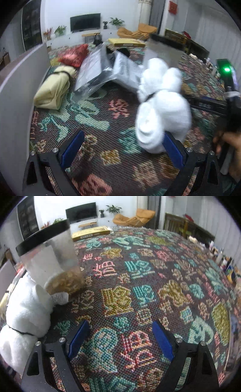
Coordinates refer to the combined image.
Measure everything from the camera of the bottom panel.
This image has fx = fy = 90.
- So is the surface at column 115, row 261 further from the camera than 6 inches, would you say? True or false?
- true
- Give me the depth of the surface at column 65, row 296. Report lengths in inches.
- roughly 5 inches
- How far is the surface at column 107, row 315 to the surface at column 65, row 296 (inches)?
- roughly 3 inches
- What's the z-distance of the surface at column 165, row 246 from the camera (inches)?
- roughly 11 inches
